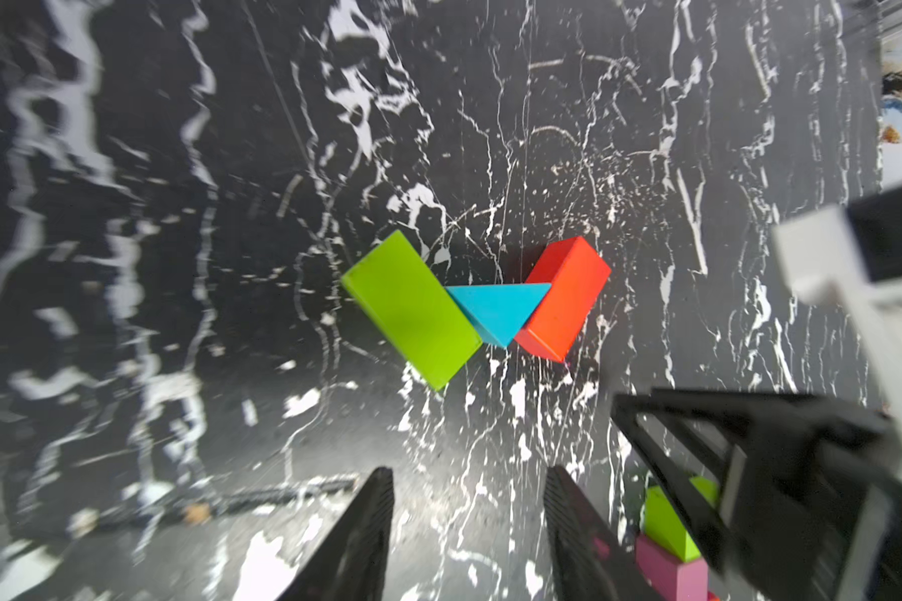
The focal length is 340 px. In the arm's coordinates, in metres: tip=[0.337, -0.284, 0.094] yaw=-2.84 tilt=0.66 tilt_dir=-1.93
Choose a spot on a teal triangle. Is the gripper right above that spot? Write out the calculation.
Teal triangle: pixel (497, 306)
Going straight down, the gripper lands at: (402, 411)
Offset right in the picture ≈ 0.035 m
Offset up in the picture ≈ 0.049 m
Picture right, in the arm's axes = (cos(yaw), sin(yaw)) = (cos(-2.84), sin(-2.84)) = (-0.955, -0.297)
Picture up, in the arm's axes = (-sin(yaw), cos(yaw)) = (0.297, -0.955)
Move = offset right × picture right + offset up × picture up = 0.035 × (-0.955, -0.297) + 0.049 × (0.297, -0.955) = (-0.019, -0.057) m
Goal = tip + move = (0.337, -0.284) + (-0.019, -0.057) = (0.318, -0.341) m
Distance to move = √((-0.019)² + (-0.057)²) = 0.060 m
Lined up (within 0.02 m)? 0.060 ≥ 0.02, so no
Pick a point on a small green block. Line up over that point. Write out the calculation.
Small green block: pixel (393, 285)
Going straight down, the gripper lands at: (402, 411)
Offset right in the picture ≈ -0.012 m
Offset up in the picture ≈ 0.056 m
Picture right, in the arm's axes = (cos(yaw), sin(yaw)) = (cos(-2.84), sin(-2.84)) = (-0.955, -0.297)
Picture up, in the arm's axes = (-sin(yaw), cos(yaw)) = (0.297, -0.955)
Move = offset right × picture right + offset up × picture up = -0.012 × (-0.955, -0.297) + 0.056 × (0.297, -0.955) = (0.028, -0.050) m
Goal = tip + move = (0.337, -0.284) + (0.028, -0.050) = (0.365, -0.334) m
Distance to move = √(0.028² + (-0.050)²) = 0.057 m
Already lined up (within 0.02 m)? 0.057 ≥ 0.02, so no
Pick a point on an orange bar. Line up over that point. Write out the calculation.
Orange bar: pixel (570, 264)
Going straight down, the gripper lands at: (402, 411)
Offset right in the picture ≈ 0.078 m
Offset up in the picture ≈ 0.069 m
Picture right, in the arm's axes = (cos(yaw), sin(yaw)) = (cos(-2.84), sin(-2.84)) = (-0.955, -0.297)
Picture up, in the arm's axes = (-sin(yaw), cos(yaw)) = (0.297, -0.955)
Move = offset right × picture right + offset up × picture up = 0.078 × (-0.955, -0.297) + 0.069 × (0.297, -0.955) = (-0.054, -0.089) m
Goal = tip + move = (0.337, -0.284) + (-0.054, -0.089) = (0.283, -0.373) m
Distance to move = √((-0.054)² + (-0.089)²) = 0.104 m
Already lined up (within 0.02 m)? 0.104 ≥ 0.02, so no
